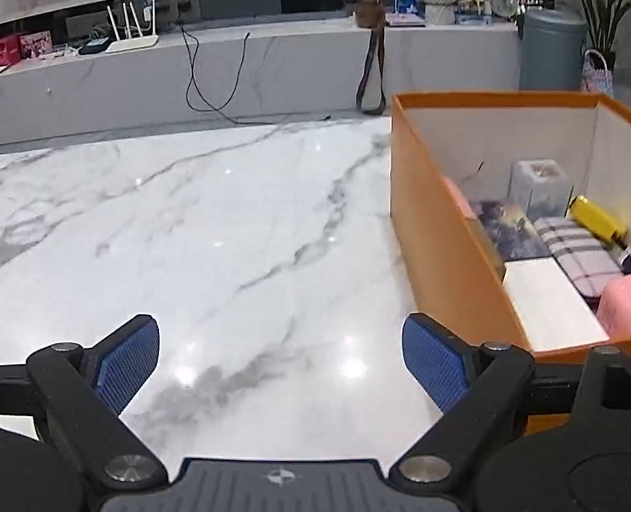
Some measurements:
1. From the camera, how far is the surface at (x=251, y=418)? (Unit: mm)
approx. 291 millimeters
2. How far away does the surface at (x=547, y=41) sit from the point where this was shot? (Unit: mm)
approx. 1506 millimeters
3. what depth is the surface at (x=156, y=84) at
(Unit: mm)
approx. 1712 millimeters
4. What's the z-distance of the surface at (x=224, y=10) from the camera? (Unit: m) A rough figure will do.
approx. 1.83 meters
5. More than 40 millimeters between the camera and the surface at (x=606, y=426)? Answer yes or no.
yes
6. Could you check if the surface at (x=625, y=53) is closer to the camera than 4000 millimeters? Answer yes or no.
yes
